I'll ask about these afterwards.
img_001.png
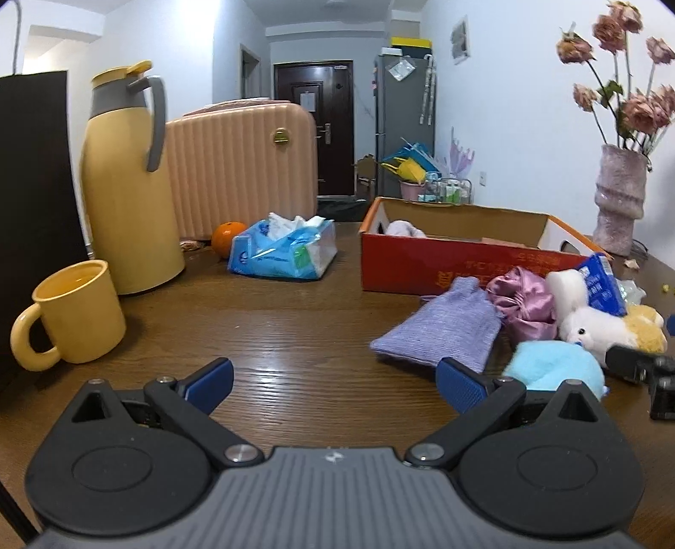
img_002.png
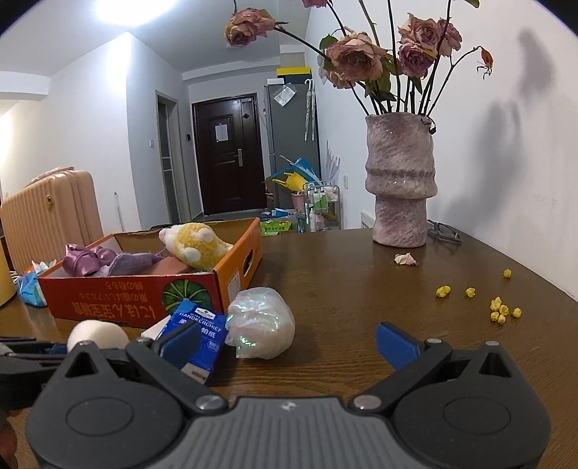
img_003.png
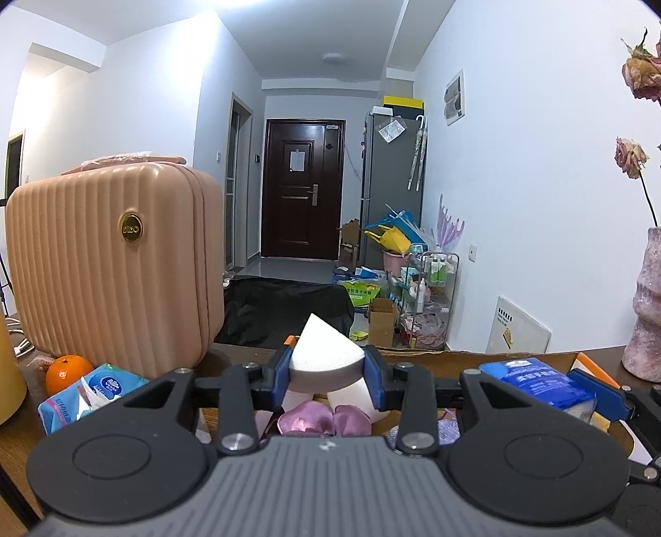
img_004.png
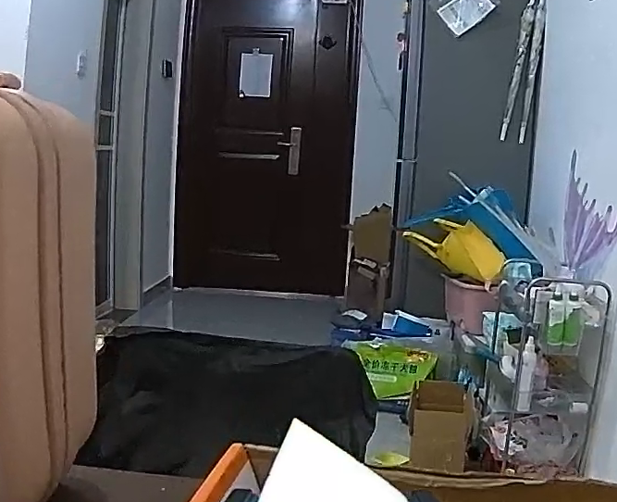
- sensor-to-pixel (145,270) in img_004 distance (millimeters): 4251
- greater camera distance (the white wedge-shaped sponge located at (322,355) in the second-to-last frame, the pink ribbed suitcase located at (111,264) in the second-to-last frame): pink ribbed suitcase
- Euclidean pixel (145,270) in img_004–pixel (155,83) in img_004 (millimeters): 1166
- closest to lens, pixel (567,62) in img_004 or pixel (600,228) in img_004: pixel (600,228) in img_004
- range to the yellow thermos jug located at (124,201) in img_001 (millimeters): 326
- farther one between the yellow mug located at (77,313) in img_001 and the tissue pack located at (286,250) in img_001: tissue pack
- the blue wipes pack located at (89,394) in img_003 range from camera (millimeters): 165
